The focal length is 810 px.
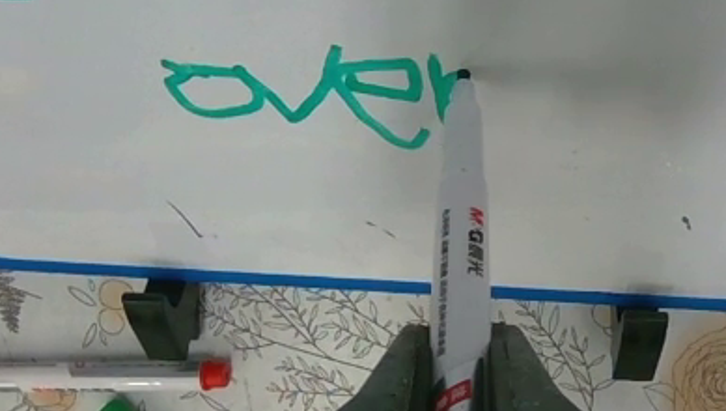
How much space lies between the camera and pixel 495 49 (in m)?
0.171

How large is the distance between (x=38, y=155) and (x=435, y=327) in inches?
5.54

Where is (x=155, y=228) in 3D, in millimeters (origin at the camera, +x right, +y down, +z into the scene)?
(-60, 7, 246)

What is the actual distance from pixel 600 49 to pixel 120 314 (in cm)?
19.9

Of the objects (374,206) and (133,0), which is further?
(374,206)

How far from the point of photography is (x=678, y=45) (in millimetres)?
162

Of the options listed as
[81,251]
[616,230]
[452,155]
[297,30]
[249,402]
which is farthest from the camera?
[249,402]

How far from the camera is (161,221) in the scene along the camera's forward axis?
242 mm

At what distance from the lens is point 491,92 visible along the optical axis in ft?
0.595

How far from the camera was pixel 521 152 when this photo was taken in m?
0.196

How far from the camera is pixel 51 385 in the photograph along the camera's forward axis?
0.290 meters

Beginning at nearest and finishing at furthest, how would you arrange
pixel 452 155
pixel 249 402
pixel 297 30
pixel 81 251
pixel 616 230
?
1. pixel 452 155
2. pixel 297 30
3. pixel 616 230
4. pixel 81 251
5. pixel 249 402

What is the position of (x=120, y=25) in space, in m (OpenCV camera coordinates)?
(-0.052, -0.039, 0.184)

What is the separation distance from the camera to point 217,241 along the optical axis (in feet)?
0.810

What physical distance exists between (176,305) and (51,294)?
58 mm

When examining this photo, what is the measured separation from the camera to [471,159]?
0.503 ft

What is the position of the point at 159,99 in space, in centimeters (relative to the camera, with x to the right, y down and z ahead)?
(-4.8, -2.5, 20.1)

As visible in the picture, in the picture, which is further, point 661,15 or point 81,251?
point 81,251

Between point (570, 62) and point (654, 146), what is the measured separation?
3.4 cm

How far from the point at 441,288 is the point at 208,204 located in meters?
0.113

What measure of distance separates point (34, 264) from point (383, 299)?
0.112 meters

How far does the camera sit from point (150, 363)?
28.8 centimetres
